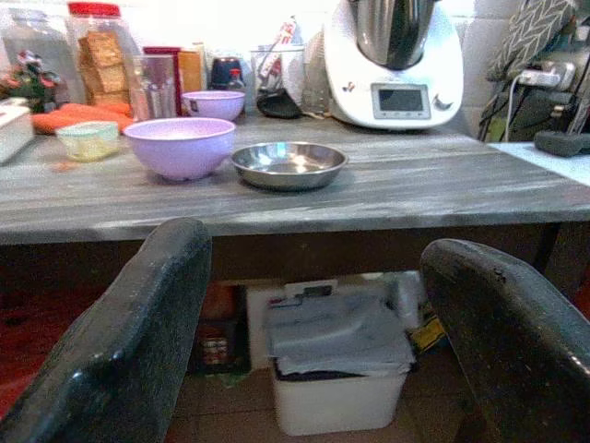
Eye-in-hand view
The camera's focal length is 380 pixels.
the point at (277, 286) z distance from camera ... 97.4 cm
the point at (329, 124) depth from viewpoint ... 86.8 cm
straight-line distance the point at (319, 200) to the point at (479, 391) ... 36.5 cm
the point at (414, 107) vs the point at (319, 200) closest ... the point at (319, 200)
the point at (479, 391)/the point at (436, 57) farther from lens ... the point at (436, 57)
est. distance the point at (329, 124) to the point at (250, 330) ... 58.5 cm
